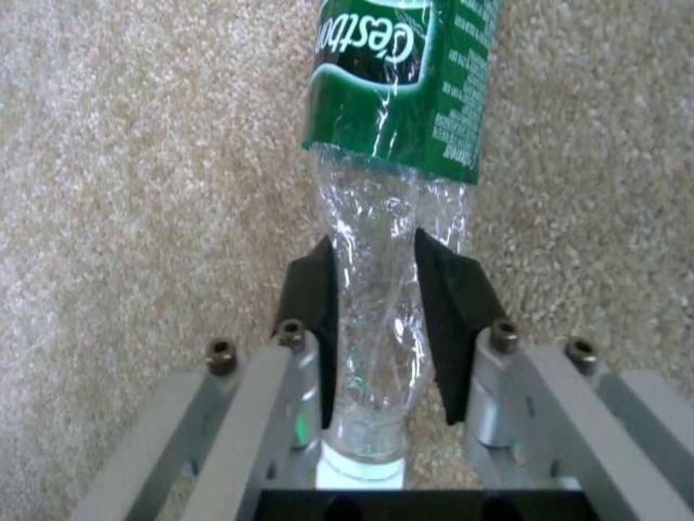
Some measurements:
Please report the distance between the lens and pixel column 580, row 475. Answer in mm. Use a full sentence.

Looking through the camera, pixel column 580, row 475 is about 57 millimetres away.

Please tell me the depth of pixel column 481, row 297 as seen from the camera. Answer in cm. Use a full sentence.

In camera coordinates, pixel column 481, row 297 has a depth of 9.8 centimetres.

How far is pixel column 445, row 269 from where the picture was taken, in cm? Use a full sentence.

The z-distance from the camera to pixel column 445, row 269 is 10.6 centimetres.

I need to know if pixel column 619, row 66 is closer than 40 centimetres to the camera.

Yes.

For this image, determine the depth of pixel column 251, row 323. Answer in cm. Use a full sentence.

The range from the camera to pixel column 251, row 323 is 21.7 centimetres.

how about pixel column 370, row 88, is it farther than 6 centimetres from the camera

Yes.

